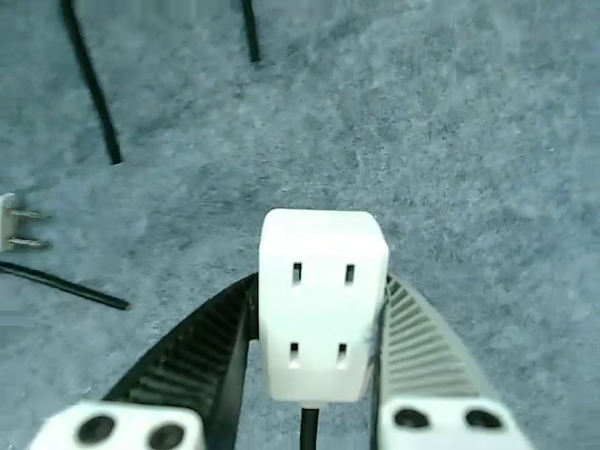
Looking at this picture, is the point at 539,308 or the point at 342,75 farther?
the point at 539,308

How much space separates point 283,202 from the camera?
0.588ft

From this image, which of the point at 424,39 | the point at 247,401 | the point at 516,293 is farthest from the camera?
the point at 247,401

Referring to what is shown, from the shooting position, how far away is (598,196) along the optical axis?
0.175 m

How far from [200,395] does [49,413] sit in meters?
0.182

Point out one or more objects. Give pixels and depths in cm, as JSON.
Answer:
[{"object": "two-prong plug", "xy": [8, 230], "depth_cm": 17.6}, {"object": "outlet socket", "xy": [321, 300], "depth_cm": 11.3}]

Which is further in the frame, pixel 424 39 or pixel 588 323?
pixel 588 323

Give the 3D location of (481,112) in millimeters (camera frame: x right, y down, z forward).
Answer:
(71, -44, 167)

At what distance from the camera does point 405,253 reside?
0.608 ft

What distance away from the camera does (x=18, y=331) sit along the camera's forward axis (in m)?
0.201

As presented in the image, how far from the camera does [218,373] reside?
0.295 feet

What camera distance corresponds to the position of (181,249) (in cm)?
18.7

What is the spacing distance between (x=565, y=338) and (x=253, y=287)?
6.24 inches

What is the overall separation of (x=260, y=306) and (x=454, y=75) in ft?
0.384

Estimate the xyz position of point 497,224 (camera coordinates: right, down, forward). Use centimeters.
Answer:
(8.4, 0.0, 18.0)

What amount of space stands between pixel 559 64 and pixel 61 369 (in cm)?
25.7

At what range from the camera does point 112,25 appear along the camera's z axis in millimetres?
163

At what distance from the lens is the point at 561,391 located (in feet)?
0.667
